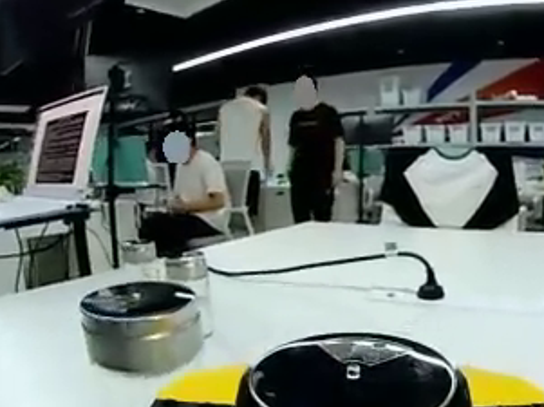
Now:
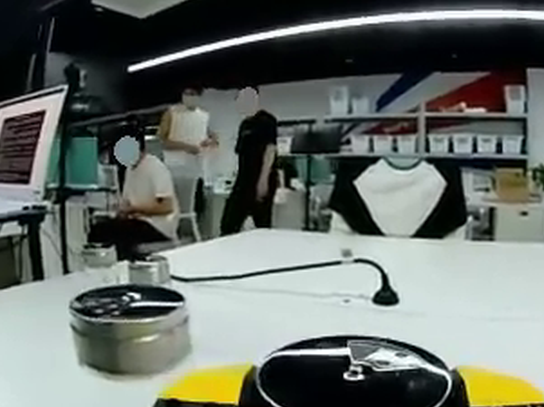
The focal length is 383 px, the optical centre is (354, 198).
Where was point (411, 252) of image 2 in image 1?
[456, 244]
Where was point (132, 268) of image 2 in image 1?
[169, 264]
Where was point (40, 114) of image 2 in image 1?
[82, 116]
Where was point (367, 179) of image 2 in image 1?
[418, 170]
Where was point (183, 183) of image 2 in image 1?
[236, 178]
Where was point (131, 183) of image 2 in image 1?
[181, 179]
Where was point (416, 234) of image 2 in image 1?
[467, 225]
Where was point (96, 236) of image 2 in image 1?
[145, 231]
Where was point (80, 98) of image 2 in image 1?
[126, 98]
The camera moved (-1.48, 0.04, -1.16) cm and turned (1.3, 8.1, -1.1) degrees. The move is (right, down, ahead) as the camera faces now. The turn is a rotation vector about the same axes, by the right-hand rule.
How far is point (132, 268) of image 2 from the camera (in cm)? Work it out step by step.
In image 1: (169, 264)
Lens distortion: too large to triangulate
Estimated depth ≈ 32.6 cm
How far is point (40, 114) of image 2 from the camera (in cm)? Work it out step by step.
In image 1: (82, 116)
Lens distortion: too large to triangulate
Estimated depth ≈ 58.1 cm
